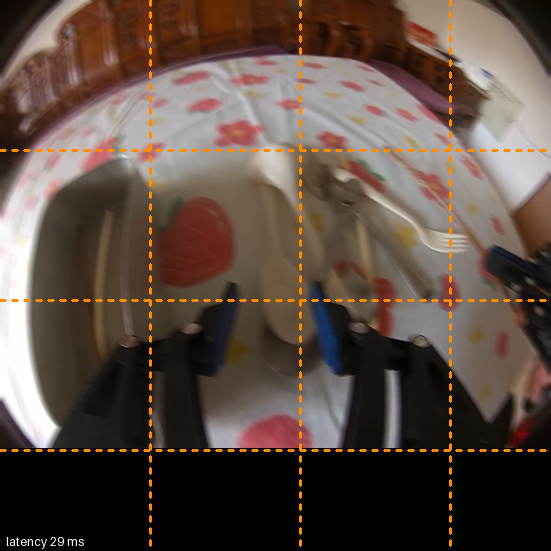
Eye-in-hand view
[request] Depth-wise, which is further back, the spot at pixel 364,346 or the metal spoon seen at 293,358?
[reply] Ranking the spot at pixel 364,346 and the metal spoon seen at 293,358 by depth, the farther comes out as the metal spoon seen at 293,358.
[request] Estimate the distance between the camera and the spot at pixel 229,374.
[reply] The estimated depth of the spot at pixel 229,374 from the camera is 11.0 cm.
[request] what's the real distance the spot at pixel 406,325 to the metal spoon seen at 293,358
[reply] Between the spot at pixel 406,325 and the metal spoon seen at 293,358, the distance is 9.3 cm.
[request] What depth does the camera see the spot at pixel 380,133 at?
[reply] The distance from the camera to the spot at pixel 380,133 is 24.6 cm.
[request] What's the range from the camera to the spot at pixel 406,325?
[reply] The scene depth at the spot at pixel 406,325 is 12.7 cm.
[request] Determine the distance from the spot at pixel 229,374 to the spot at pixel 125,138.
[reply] The 3D distance between the spot at pixel 229,374 and the spot at pixel 125,138 comes to 31.4 cm.
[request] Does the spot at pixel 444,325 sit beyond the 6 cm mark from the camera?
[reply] yes
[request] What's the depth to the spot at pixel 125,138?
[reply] In this image, the depth of the spot at pixel 125,138 is roughly 23.2 cm.
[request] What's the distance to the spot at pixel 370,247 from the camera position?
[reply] From the look of it, the spot at pixel 370,247 is 16.0 cm from the camera.
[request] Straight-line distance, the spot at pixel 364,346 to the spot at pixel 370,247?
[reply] The real-world distance between the spot at pixel 364,346 and the spot at pixel 370,247 is approximately 11.0 cm.
